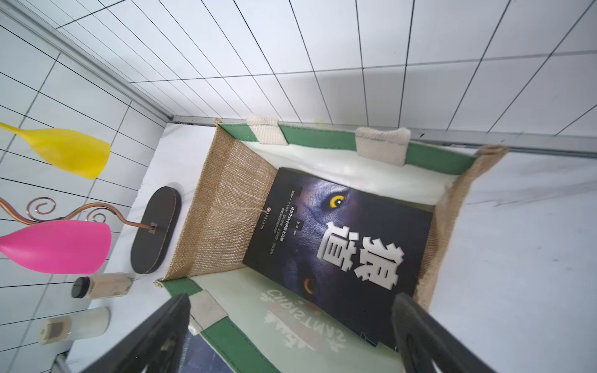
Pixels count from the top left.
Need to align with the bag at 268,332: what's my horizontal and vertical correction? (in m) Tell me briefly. You'd go 0.023 meters to the left and 0.130 meters down.
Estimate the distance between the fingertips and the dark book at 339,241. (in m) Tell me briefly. Approximately 0.194 meters.
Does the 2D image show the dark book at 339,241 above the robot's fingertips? Yes.
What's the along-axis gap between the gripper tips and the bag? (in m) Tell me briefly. Still 0.065 meters.
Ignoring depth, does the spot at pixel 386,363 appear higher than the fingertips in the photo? No.
